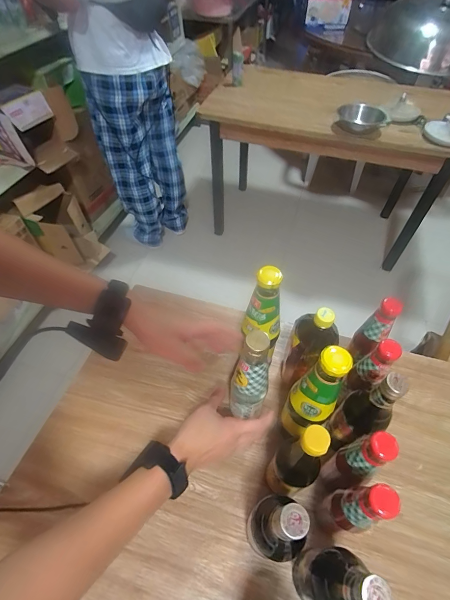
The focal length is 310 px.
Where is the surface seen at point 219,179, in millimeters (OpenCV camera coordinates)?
(-24, -608, 1620)

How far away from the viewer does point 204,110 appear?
135.5cm

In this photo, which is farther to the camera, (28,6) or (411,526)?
(28,6)

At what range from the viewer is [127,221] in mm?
1953

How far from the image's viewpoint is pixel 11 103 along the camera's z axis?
4.070 feet

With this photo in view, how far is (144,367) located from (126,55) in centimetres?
114.6

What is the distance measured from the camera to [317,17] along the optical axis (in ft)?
5.94

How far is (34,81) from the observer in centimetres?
133.7

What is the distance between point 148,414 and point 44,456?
180mm

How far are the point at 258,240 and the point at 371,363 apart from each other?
82.07 inches

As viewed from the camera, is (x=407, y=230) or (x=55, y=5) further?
(x=407, y=230)

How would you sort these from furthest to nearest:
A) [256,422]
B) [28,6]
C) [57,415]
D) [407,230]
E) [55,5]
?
[407,230]
[28,6]
[55,5]
[57,415]
[256,422]

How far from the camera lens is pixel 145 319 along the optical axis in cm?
39.0

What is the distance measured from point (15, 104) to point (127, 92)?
0.43 metres

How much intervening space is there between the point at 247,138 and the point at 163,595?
1566 millimetres

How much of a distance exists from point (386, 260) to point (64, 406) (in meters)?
1.79

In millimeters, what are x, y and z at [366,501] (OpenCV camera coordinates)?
(162, 231, 345)

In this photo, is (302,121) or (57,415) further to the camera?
(302,121)

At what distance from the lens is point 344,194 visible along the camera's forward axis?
7.610ft

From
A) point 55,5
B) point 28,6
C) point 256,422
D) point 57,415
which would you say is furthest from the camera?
point 28,6

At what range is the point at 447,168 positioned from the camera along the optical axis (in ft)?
4.14

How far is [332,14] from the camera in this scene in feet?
5.76

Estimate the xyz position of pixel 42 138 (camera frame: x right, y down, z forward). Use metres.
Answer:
(-0.721, -0.642, 1.305)
